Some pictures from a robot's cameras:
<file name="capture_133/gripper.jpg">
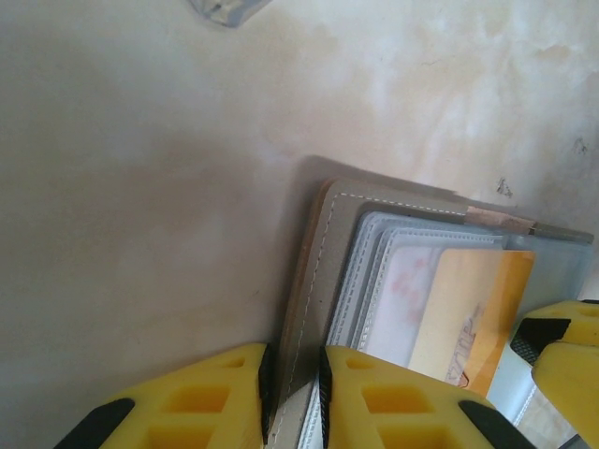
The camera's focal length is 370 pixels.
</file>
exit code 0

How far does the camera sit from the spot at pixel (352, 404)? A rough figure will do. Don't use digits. Six centimetres
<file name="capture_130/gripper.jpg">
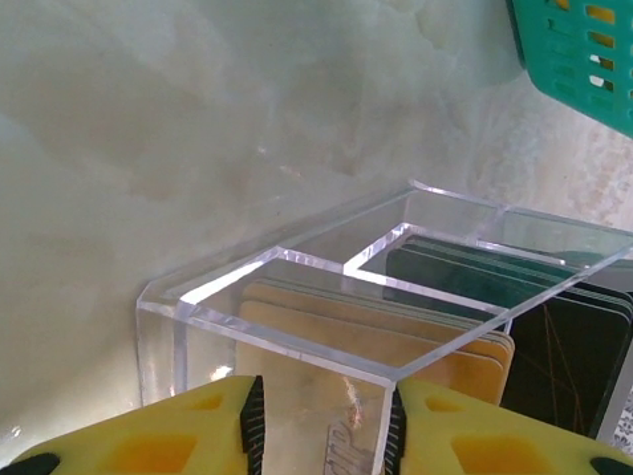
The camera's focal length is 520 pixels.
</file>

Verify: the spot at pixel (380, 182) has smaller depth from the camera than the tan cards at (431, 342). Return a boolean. False
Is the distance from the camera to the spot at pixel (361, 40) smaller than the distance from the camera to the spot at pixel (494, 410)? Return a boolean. False
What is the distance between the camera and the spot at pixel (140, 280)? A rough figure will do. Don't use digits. Ten centimetres
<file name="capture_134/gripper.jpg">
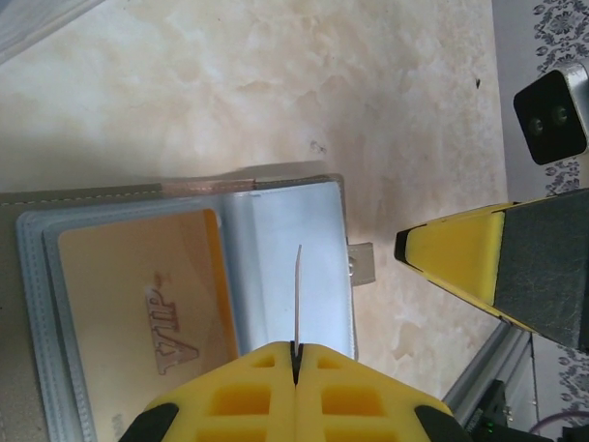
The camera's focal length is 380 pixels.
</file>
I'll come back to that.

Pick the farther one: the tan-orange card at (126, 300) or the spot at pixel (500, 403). The spot at pixel (500, 403)
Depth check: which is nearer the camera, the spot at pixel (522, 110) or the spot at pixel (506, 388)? The spot at pixel (522, 110)
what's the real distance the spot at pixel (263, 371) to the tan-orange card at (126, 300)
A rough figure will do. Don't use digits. Six centimetres
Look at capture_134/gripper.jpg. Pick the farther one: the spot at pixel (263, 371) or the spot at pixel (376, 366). The spot at pixel (376, 366)
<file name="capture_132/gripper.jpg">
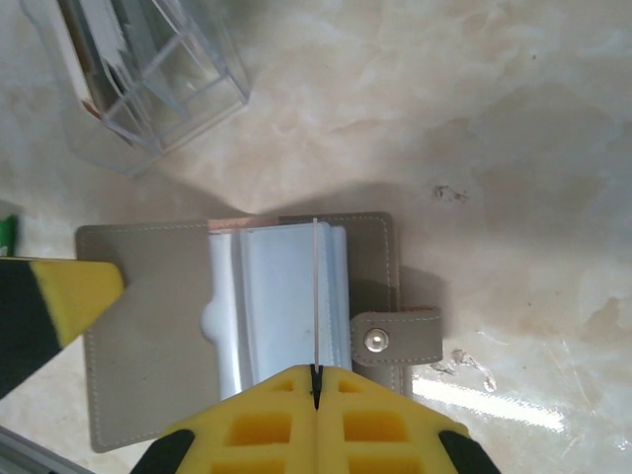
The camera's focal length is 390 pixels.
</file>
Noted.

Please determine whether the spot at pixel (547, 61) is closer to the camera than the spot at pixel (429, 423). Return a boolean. False
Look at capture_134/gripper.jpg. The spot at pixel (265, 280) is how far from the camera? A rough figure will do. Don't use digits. Sixteen centimetres
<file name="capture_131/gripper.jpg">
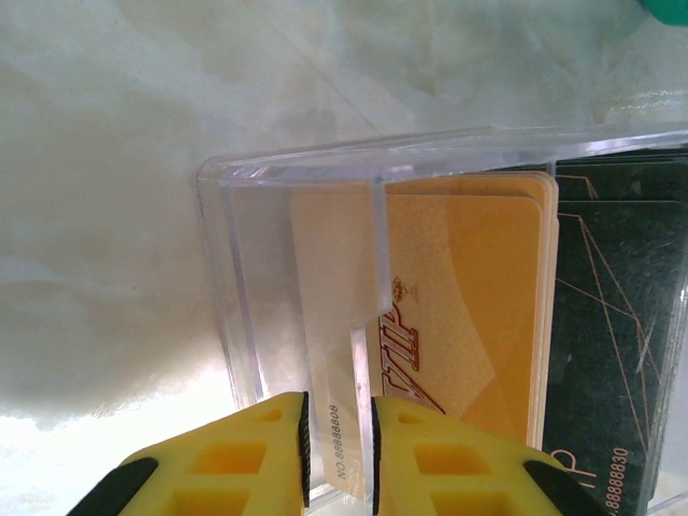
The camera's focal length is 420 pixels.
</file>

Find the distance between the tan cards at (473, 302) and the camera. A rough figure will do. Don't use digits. Eight centimetres
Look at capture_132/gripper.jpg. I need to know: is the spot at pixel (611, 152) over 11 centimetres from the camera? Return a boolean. True
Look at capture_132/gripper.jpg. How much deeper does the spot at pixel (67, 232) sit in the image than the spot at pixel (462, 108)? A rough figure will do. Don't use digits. Eleven centimetres
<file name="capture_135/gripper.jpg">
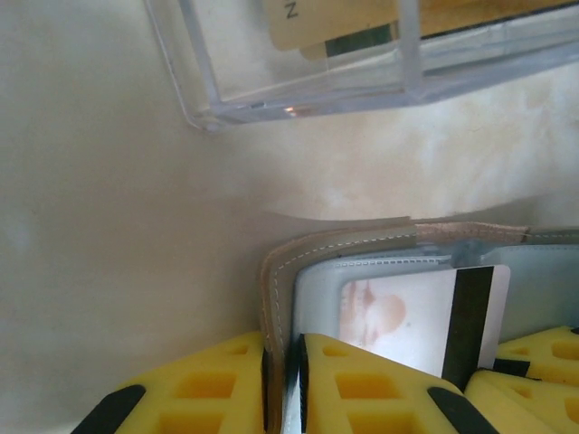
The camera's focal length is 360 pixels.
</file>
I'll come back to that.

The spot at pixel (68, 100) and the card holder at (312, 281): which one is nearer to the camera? The spot at pixel (68, 100)
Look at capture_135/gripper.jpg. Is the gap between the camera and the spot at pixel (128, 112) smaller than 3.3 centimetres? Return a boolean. False
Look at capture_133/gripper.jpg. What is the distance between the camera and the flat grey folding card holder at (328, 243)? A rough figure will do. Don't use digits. Nine centimetres
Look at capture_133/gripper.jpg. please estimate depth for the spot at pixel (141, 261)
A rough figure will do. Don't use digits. Seven centimetres
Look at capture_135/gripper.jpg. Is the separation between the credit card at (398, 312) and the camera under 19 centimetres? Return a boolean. True
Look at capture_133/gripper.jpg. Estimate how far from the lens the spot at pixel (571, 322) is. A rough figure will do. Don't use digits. Fourteen centimetres
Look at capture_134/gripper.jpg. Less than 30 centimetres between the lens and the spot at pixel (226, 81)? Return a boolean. True
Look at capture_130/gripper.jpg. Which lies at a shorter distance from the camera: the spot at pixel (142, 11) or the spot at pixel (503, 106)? The spot at pixel (142, 11)
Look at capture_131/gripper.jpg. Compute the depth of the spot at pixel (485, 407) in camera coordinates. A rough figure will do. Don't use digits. Nine centimetres
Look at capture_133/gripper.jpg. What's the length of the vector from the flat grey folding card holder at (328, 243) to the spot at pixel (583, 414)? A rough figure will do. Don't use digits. Ten centimetres
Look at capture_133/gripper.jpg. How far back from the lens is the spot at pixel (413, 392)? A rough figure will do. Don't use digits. Seven centimetres
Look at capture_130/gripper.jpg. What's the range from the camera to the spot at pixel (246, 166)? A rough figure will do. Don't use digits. Eleven centimetres
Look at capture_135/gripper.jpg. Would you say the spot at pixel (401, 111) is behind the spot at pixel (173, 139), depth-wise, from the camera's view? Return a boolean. True
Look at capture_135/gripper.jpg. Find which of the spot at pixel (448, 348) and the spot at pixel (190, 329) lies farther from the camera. The spot at pixel (448, 348)
